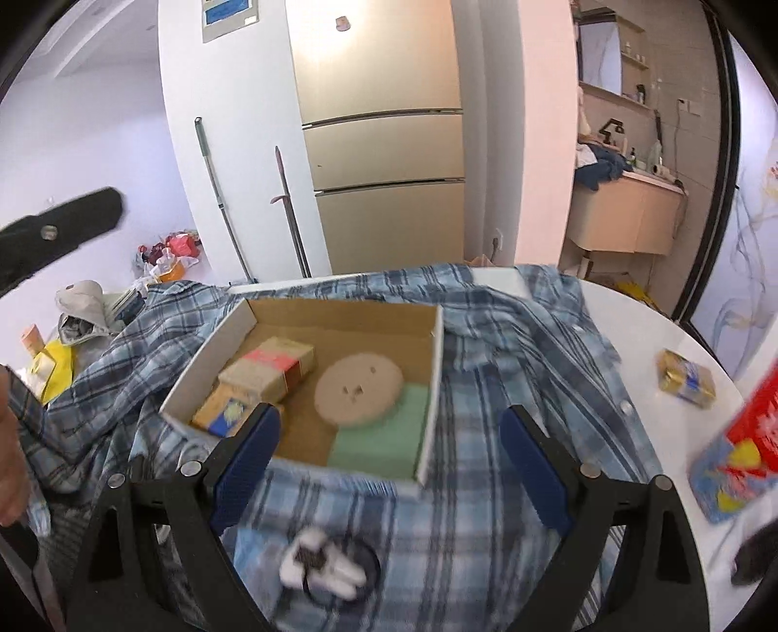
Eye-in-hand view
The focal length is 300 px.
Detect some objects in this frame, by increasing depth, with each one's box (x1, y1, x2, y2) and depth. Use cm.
- blue plaid shirt: [11, 265, 660, 632]; 15.6 cm
- green square sponge: [327, 384, 429, 480]; 22.1 cm
- round beige sponge: [314, 353, 404, 427]; 25.0 cm
- open cardboard box: [160, 298, 443, 497]; 32.7 cm
- beige refrigerator: [286, 0, 465, 274]; 70.4 cm

